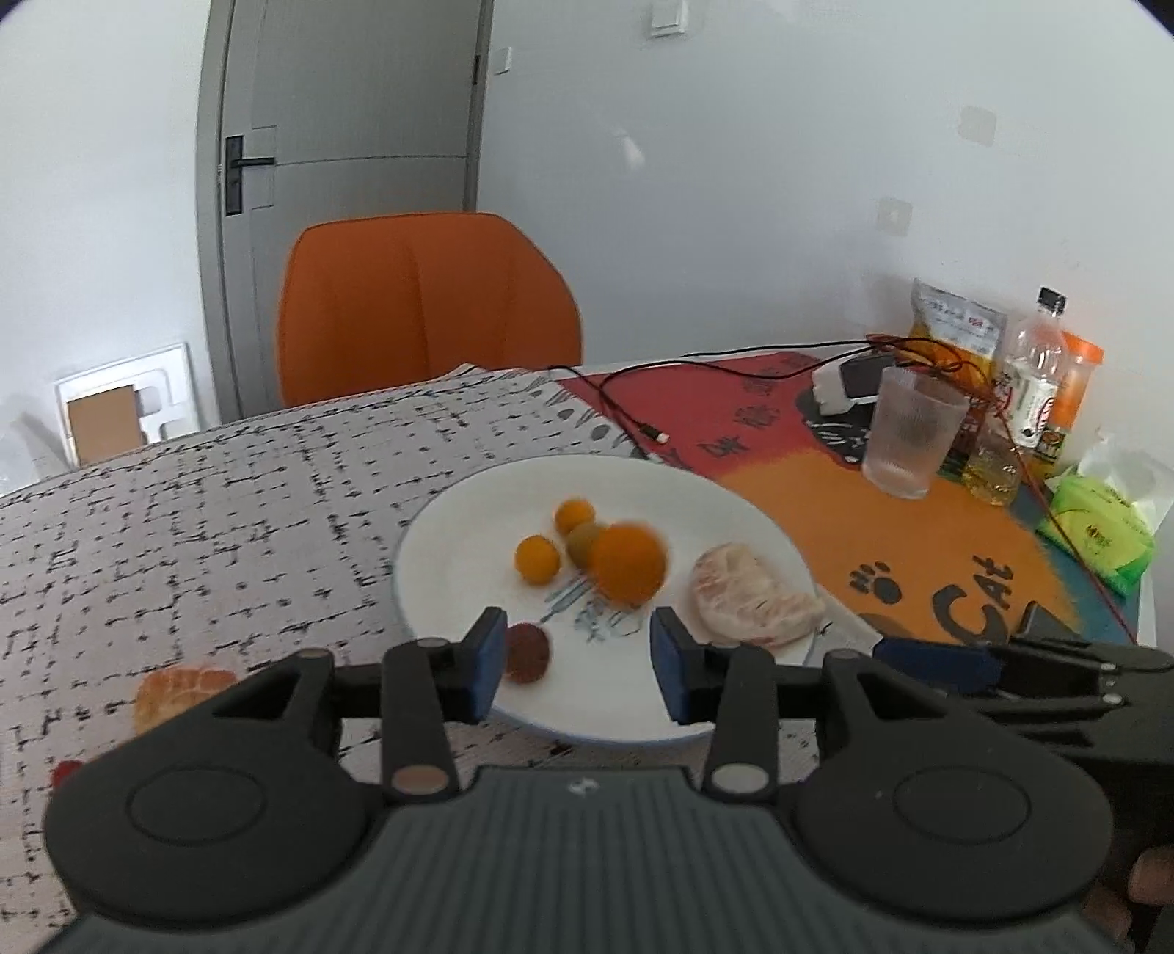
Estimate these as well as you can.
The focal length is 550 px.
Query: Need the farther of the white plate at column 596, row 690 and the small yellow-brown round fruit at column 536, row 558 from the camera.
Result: the small yellow-brown round fruit
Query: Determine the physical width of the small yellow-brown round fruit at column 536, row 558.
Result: approximately 24 mm
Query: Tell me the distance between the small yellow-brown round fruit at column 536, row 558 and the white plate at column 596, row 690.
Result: approximately 77 mm
